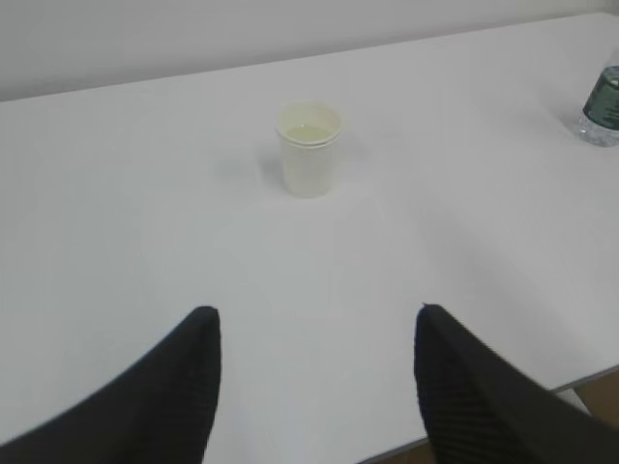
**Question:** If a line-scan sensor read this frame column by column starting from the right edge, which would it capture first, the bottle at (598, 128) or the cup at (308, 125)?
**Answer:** the bottle

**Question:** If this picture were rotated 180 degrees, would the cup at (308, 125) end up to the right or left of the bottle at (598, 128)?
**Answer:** right

